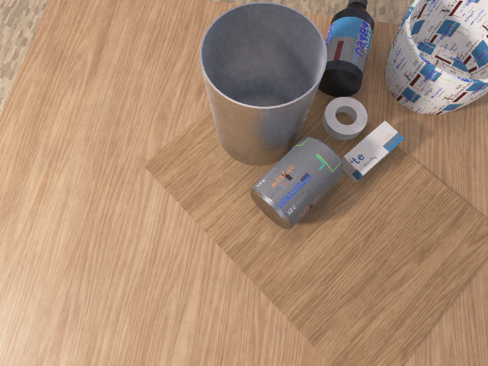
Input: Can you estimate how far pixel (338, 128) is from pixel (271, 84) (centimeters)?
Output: 12
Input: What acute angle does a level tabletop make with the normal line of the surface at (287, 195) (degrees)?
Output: 79
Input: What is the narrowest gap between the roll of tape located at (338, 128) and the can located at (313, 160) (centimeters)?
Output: 5
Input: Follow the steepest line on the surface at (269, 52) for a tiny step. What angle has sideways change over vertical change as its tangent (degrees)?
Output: 1
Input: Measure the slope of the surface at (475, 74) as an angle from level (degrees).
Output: 77
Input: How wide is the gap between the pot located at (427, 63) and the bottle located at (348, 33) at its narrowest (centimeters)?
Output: 3
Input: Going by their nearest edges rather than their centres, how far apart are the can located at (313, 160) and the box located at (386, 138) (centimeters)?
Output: 2
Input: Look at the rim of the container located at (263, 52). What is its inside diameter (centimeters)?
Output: 13
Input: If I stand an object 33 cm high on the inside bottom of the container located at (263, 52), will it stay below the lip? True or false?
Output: false
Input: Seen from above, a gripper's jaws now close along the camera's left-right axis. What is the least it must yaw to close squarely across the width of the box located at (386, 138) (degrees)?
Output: 50
